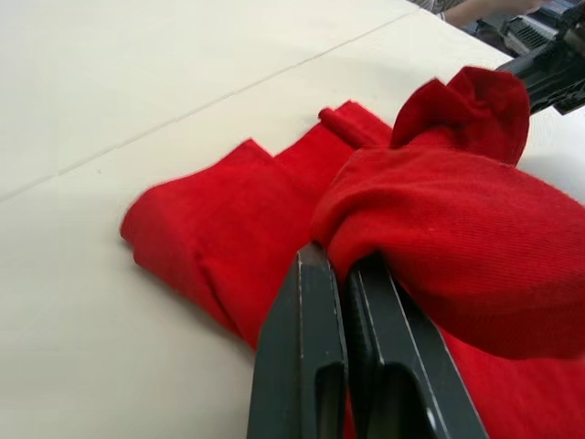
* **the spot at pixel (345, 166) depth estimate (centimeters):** 11.9
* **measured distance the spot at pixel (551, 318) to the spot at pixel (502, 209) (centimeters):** 2.1
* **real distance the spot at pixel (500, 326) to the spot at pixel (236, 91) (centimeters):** 21.4
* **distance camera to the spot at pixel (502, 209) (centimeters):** 6.9
